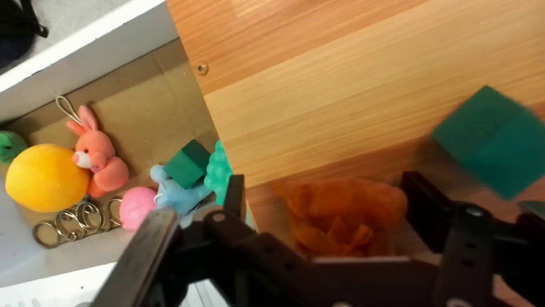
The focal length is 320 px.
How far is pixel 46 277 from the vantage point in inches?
10.45

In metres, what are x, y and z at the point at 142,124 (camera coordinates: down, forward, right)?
(-0.028, 0.309, -0.124)

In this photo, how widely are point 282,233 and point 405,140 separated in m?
0.08

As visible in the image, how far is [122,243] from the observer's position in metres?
0.28

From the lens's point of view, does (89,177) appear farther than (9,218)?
No

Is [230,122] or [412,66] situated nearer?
[412,66]

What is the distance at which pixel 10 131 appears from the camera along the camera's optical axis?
1.156 feet

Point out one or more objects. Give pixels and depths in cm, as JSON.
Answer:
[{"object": "brown toy", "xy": [344, 198], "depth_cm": 15.1}, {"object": "green cube", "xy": [496, 141], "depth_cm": 11.9}]

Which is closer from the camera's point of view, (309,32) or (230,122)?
(309,32)

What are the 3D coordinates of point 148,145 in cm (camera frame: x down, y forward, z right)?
(-0.8, 31.3, -12.0)

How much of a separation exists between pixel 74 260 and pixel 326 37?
0.925ft

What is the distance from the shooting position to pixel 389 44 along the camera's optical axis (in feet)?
0.49

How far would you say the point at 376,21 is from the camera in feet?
0.49

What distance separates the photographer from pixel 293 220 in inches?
6.50

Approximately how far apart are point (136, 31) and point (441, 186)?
0.22 m

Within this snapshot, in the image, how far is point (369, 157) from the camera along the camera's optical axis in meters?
0.16

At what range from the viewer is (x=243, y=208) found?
13.5cm

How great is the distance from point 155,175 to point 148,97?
0.240ft
